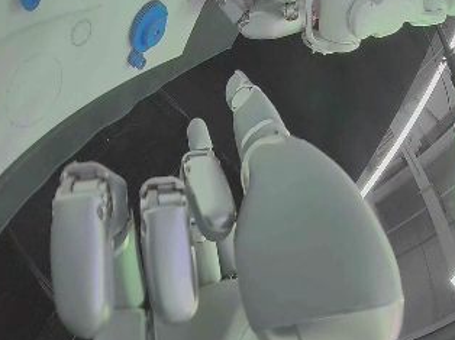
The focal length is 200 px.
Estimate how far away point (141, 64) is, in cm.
23.2
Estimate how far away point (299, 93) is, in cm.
102.9
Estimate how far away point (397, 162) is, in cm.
253.5
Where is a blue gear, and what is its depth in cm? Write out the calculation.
Position in the image: (148, 25)
Endpoints: (137, 49), (160, 4)
Span in the image = √((160 - 137)² + (49 - 4)²) = 51 px
Actual span ≈ 5.5 cm
Depth = focal length · actual span / span in the image = 200 · 5.5 / 51 = 21.6 cm
